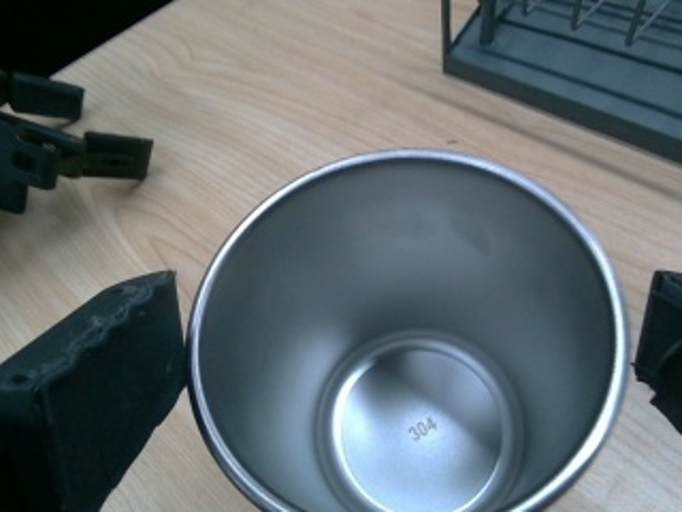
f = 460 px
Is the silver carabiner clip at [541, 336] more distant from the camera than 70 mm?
Not in this picture

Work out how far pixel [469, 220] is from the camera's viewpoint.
103 mm

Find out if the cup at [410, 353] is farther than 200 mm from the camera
No

